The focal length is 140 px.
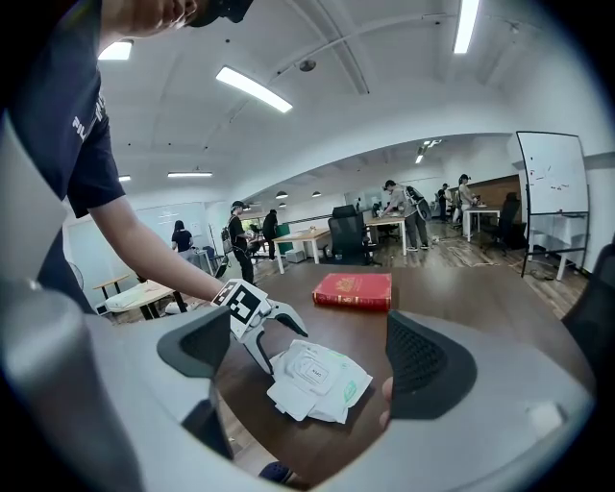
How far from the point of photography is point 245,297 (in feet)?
0.775

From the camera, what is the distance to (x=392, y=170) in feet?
16.117

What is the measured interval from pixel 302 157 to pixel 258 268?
10.664ft

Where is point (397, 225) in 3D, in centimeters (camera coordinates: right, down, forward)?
(274.4, -47.1, 401.3)

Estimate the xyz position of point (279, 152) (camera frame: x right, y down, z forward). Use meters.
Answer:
(-0.788, -2.473, 3.660)

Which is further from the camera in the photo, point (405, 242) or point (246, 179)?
point (246, 179)

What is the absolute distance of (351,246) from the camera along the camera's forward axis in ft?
6.764

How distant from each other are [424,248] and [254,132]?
5409 millimetres

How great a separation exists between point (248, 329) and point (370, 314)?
1.194ft

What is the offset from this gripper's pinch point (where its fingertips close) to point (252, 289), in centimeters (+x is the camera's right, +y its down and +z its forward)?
(-9.4, 3.7, 14.3)

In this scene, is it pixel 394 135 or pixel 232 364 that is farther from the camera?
pixel 394 135

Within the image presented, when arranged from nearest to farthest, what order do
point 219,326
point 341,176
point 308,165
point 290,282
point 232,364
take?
point 219,326, point 232,364, point 290,282, point 308,165, point 341,176

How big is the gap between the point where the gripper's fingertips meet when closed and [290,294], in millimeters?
587

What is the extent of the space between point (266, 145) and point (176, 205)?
370.6 cm

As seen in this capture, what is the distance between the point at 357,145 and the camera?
2.594 meters

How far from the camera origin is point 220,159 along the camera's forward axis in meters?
4.309

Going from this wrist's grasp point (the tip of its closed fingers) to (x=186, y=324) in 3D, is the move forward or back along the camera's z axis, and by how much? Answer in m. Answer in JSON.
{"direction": "back", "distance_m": 0.060}

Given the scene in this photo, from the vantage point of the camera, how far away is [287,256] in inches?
156.18

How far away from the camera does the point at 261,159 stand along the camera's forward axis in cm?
405.8

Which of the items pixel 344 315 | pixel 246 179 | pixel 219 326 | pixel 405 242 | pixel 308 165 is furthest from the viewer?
pixel 246 179

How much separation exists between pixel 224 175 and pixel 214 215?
175.4 cm

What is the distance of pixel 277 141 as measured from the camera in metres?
3.605

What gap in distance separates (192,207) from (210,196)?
0.833m

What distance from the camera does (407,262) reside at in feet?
7.810

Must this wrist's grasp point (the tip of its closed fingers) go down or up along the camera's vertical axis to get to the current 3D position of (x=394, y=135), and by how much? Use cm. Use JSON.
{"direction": "up", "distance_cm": 206.1}

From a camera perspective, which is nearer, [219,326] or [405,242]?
[219,326]

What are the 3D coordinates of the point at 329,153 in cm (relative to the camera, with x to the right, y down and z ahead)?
(48.8, -196.9, 296.5)
